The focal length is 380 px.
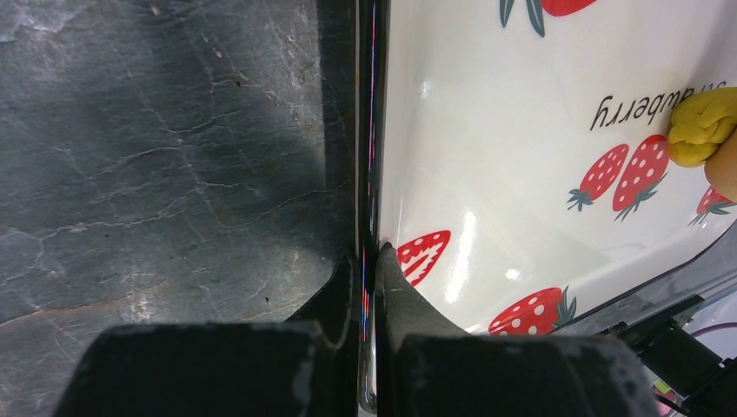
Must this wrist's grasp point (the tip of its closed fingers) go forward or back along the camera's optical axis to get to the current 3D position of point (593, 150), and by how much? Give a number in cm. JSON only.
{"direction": "forward", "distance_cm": 3.8}

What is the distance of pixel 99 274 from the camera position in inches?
4.27

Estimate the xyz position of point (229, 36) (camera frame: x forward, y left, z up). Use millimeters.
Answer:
(91, 35, 42)

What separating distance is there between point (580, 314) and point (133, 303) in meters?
0.31

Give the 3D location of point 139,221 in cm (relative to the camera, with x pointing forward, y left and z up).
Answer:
(10.5, 6.6, -0.3)

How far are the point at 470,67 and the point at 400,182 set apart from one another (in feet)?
0.15

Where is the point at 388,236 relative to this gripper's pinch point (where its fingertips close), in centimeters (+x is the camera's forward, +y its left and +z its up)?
(0.4, -0.7, 0.7)

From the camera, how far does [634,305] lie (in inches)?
14.38

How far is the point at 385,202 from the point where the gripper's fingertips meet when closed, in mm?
23

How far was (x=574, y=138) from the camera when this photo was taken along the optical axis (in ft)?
0.57

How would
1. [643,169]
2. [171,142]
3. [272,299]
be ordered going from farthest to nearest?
[643,169] → [272,299] → [171,142]

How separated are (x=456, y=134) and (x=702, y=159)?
0.526 feet

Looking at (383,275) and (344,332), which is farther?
(383,275)

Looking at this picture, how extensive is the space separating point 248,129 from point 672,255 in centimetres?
38.5

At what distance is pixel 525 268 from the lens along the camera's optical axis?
222mm

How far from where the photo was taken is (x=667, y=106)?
0.20 m

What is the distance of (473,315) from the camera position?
0.22 meters

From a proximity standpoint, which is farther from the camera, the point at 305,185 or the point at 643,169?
the point at 643,169

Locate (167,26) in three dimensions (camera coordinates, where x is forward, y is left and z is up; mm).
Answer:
(84, 47, 41)

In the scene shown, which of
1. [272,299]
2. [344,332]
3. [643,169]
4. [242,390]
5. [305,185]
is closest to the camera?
[242,390]

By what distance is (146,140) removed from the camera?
0.10 meters

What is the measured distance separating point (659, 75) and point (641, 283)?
234 millimetres

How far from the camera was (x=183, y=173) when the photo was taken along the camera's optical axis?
0.10 meters

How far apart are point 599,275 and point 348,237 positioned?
22.8cm

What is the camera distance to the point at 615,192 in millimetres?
222

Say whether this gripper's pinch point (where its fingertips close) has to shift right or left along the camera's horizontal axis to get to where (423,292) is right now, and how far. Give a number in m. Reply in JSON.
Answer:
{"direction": "right", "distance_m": 0.026}

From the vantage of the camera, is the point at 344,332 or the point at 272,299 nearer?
the point at 344,332
